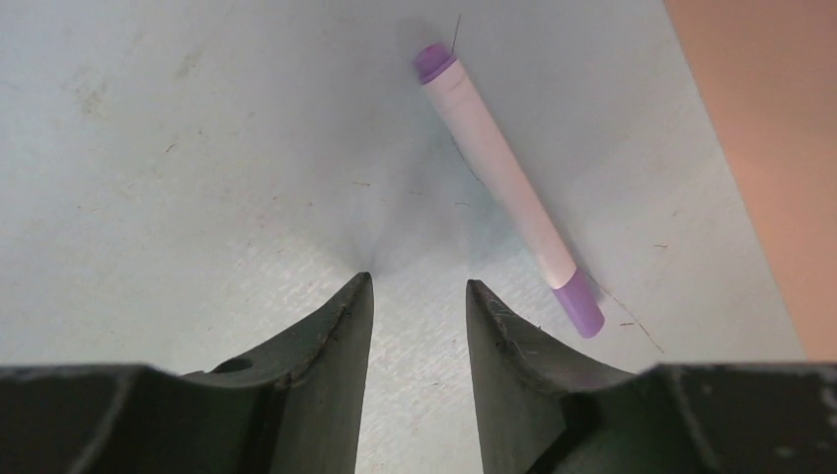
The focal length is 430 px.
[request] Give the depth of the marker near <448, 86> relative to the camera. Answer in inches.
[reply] About 5.1 in.
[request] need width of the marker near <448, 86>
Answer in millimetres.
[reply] 12 mm or so.
